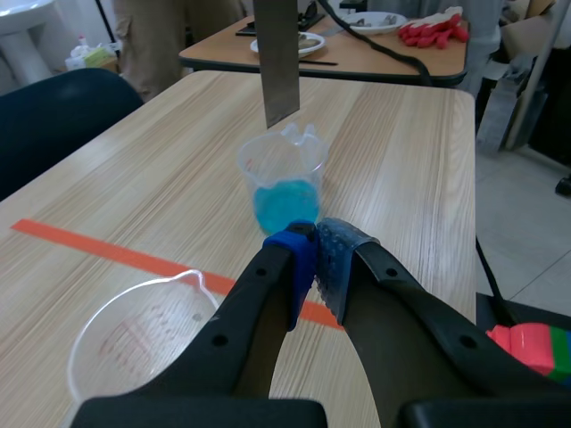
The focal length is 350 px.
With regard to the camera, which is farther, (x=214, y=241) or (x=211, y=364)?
(x=214, y=241)

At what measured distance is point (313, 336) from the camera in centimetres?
30.1

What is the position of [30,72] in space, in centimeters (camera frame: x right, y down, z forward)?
(-154.0, -88.8, 207.3)

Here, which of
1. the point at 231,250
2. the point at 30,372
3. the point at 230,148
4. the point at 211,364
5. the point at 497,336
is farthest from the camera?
the point at 230,148

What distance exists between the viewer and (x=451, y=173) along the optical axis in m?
0.46

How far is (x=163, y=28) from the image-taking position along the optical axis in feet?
3.70

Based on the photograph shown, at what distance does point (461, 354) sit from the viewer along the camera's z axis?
64mm

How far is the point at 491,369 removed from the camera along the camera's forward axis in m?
0.06

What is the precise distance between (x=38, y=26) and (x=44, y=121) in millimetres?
2041

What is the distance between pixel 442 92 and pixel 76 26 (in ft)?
7.62

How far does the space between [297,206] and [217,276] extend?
0.358 ft

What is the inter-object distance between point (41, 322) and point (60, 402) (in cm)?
9.2

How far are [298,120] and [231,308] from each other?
0.55m

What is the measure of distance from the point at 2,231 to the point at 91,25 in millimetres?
2201

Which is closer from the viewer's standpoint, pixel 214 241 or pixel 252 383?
pixel 252 383

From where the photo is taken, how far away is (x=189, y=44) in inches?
48.00

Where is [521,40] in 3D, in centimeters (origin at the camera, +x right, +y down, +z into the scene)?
(100.1, -77.4, 148.6)

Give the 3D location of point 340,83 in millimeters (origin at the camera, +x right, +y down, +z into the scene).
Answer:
(105, -276, 699)

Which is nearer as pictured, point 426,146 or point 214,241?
point 214,241

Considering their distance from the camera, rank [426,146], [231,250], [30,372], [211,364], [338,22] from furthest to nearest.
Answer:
1. [338,22]
2. [426,146]
3. [231,250]
4. [30,372]
5. [211,364]

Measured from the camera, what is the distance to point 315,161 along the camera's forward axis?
39.3cm

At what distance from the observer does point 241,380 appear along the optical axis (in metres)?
0.06

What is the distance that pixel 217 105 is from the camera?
667mm
